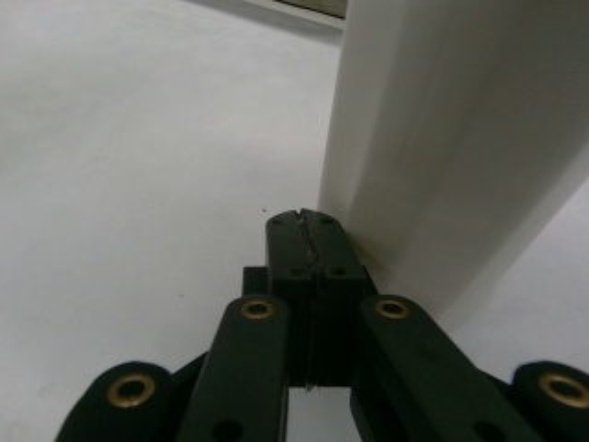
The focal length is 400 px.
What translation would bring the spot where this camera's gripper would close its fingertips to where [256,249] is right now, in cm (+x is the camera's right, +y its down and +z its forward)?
(-1.4, 0.4, 3.6)

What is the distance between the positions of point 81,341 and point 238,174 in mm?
87

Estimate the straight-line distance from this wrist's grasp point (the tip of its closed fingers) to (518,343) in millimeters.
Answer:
80

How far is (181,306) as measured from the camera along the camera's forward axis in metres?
0.14

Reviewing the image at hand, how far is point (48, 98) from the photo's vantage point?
7.75 inches

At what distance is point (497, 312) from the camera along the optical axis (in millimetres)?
138

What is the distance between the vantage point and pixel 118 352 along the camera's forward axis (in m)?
0.12

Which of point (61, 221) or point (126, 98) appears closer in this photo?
point (61, 221)

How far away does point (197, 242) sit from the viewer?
15.0cm

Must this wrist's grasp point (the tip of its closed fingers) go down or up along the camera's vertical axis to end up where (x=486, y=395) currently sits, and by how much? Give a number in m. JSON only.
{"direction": "down", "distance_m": 0.017}

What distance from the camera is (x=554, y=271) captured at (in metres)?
0.15

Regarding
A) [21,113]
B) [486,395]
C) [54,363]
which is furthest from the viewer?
[21,113]

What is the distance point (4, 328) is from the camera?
5.02 inches

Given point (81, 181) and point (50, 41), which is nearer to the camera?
point (81, 181)

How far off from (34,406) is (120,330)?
32mm

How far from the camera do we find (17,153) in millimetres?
174

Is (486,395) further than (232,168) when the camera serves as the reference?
No

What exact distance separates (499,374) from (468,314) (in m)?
0.02

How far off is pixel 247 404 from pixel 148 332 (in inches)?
3.49

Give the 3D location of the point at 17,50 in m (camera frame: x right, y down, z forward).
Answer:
(-0.163, -0.101, 0.222)

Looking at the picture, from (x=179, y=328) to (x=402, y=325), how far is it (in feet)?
0.28

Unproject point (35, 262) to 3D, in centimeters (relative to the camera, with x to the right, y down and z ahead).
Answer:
(-9.7, 1.6, 14.3)

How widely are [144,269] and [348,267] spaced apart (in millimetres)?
90

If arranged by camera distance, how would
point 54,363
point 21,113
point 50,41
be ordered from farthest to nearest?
point 50,41, point 21,113, point 54,363

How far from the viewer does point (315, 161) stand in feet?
0.57

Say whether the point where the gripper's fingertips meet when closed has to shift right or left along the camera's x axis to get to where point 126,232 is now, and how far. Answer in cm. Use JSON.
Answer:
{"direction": "left", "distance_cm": 6.6}

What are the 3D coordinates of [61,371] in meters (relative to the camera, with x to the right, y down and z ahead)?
(-0.074, 0.047, 0.121)
